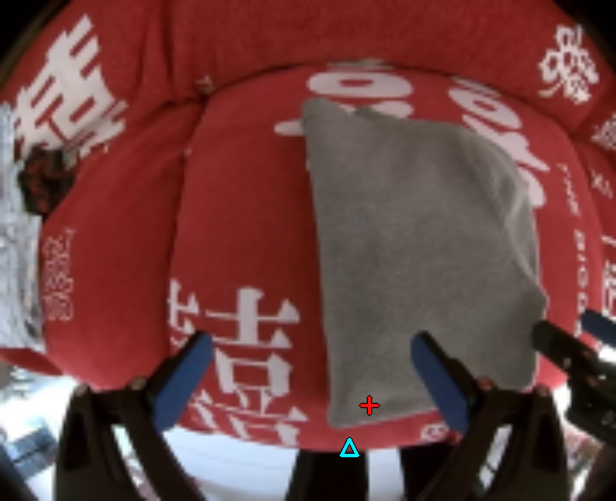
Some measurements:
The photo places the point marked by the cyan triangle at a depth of 24.6 cm.
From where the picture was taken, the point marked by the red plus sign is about 17.5 cm away.
